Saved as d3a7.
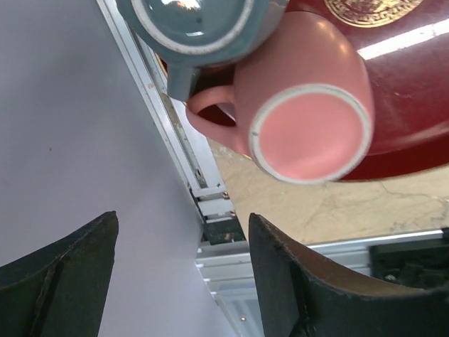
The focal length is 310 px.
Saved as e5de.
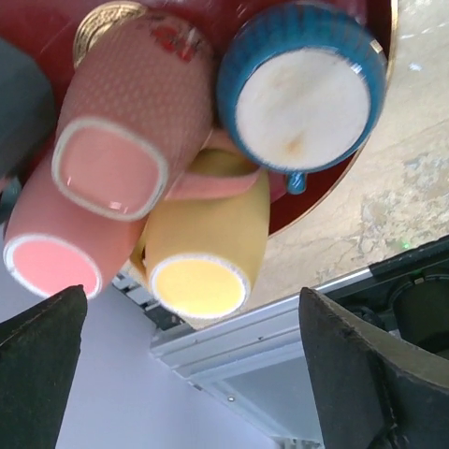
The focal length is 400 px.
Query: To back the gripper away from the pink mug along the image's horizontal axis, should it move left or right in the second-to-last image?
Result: left
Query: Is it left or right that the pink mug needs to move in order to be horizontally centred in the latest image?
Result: right
